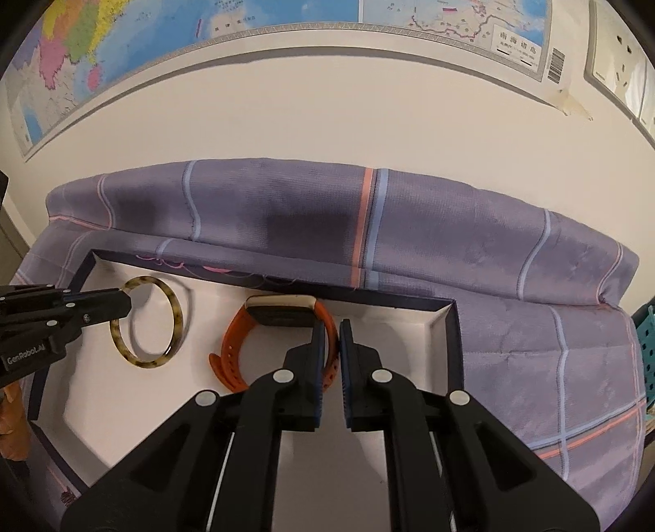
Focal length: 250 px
How far off is the orange smartwatch at pixel <254, 323> from the box at pixel <455, 327>, in cm?
Answer: 11.6 centimetres
How far is pixel <269, 208> from where the picture was taken, in cm?
Answer: 20.4 centimetres
What distance separates the orange smartwatch at pixel <254, 323> from the camera, in cm?
Answer: 14.5 centimetres
Who's farther from the camera here, the purple plaid cloth at pixel <511, 327> or the box at pixel <455, 327>?
Answer: The purple plaid cloth
